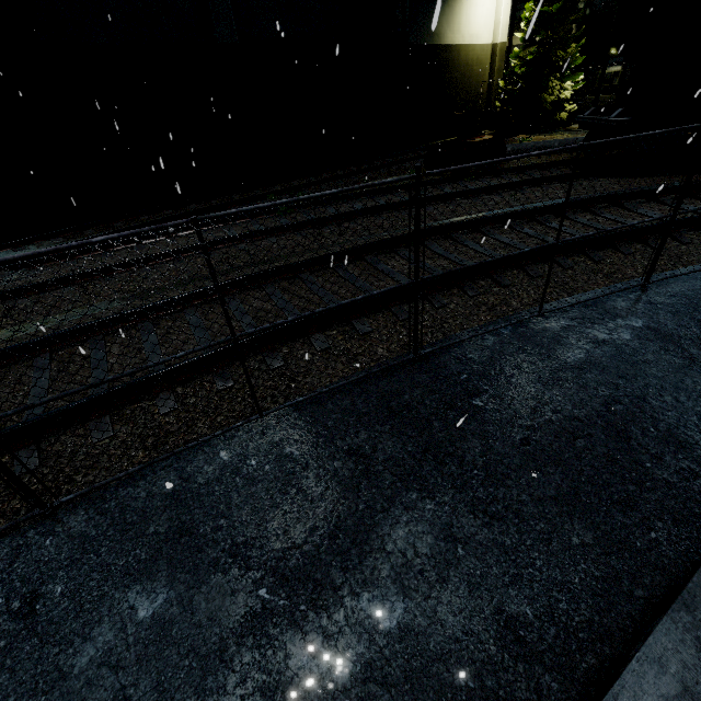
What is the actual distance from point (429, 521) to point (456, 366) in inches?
78.9

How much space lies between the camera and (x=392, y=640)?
217 cm

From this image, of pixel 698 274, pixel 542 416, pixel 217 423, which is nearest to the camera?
pixel 542 416

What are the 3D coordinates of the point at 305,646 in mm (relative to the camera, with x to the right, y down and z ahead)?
(-281, 1831, 2166)

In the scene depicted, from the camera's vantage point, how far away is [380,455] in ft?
10.8

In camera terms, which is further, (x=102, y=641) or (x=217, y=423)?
(x=217, y=423)

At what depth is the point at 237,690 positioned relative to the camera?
6.66 ft

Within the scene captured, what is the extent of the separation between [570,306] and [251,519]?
4.91 meters

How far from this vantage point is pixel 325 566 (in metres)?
2.53

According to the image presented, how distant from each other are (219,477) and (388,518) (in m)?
1.60

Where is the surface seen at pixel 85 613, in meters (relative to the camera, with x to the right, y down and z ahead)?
(-1.83, 1.83, 2.43)

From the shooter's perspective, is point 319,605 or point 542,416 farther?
point 542,416

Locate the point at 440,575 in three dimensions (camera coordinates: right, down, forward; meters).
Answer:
(0.63, 1.56, 2.43)

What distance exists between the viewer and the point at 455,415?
3592mm

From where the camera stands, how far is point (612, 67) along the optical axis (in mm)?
22359

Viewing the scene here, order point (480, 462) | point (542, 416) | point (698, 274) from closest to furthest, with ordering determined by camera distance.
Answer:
point (480, 462) < point (542, 416) < point (698, 274)

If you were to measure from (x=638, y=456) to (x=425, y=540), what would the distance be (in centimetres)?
209

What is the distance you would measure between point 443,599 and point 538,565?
736 millimetres

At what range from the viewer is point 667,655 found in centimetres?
185

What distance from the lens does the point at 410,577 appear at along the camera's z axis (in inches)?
95.3

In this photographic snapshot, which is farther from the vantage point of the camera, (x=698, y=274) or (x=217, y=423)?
(x=698, y=274)

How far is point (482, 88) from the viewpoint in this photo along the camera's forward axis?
24.6 m

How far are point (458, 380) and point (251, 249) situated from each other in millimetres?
6234
